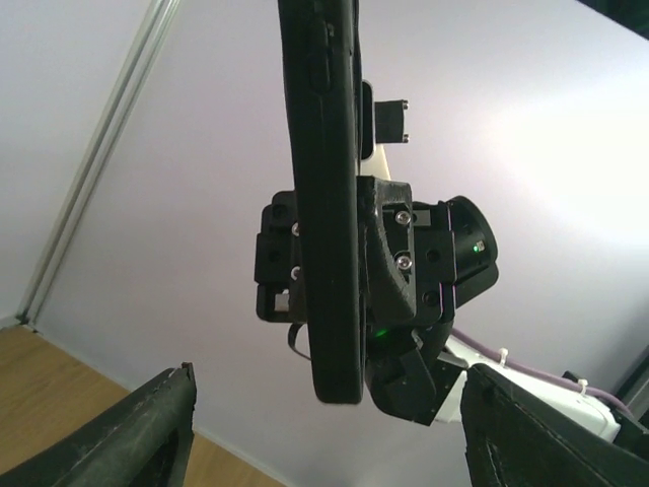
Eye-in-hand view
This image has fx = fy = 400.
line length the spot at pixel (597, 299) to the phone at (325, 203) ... 30.0 inches
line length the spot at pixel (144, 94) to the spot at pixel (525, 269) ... 28.8 inches
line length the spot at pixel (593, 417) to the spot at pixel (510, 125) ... 18.5 inches
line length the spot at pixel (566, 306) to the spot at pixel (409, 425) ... 13.8 inches
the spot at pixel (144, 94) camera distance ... 27.6 inches
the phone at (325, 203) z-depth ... 3.2 inches
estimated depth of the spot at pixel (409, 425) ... 29.1 inches
